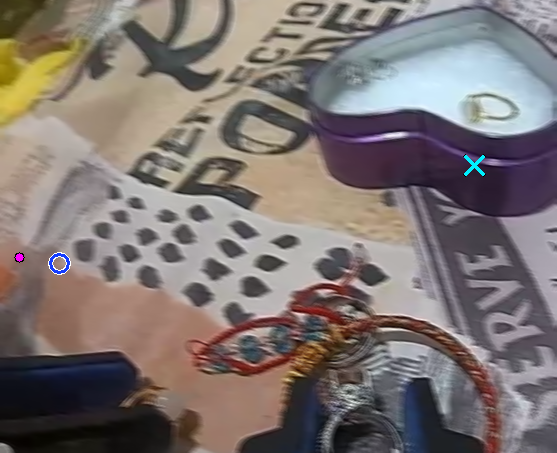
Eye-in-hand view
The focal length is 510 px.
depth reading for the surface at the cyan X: 0.159 metres.
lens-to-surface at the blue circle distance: 0.179 metres.
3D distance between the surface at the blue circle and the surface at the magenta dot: 0.019 metres.
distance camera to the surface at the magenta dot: 0.180 metres.
